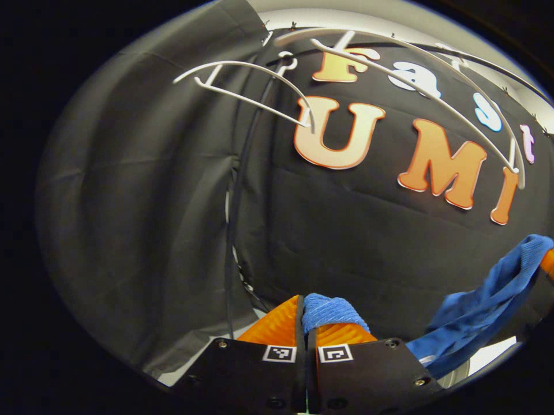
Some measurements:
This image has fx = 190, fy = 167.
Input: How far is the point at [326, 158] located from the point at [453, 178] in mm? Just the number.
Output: 476
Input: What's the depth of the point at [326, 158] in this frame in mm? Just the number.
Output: 636
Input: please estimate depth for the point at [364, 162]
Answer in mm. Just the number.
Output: 569
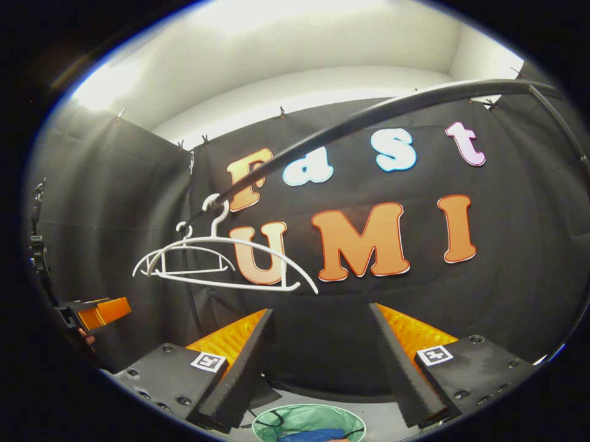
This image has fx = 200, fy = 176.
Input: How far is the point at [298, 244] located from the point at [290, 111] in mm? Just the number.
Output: 888
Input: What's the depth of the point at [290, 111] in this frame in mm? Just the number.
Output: 1017
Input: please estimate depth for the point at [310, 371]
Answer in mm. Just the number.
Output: 666
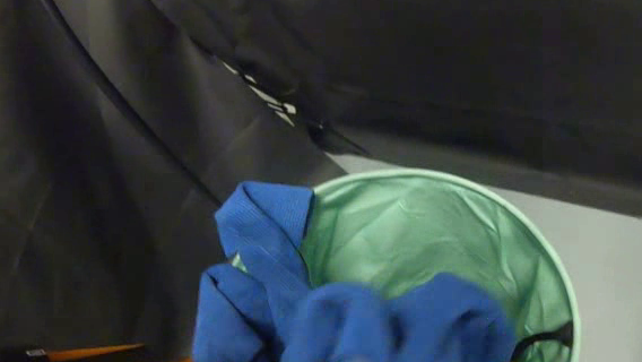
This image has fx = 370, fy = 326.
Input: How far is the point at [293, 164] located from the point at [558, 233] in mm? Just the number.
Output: 778
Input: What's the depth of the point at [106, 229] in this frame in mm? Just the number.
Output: 829
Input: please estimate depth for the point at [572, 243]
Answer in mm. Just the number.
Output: 686
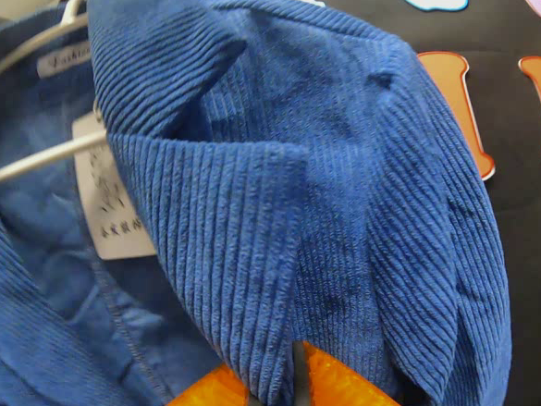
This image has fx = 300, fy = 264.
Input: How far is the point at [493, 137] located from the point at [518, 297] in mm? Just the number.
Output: 371
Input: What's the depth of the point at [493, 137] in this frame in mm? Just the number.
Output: 435
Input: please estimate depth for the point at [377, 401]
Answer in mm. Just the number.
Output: 71
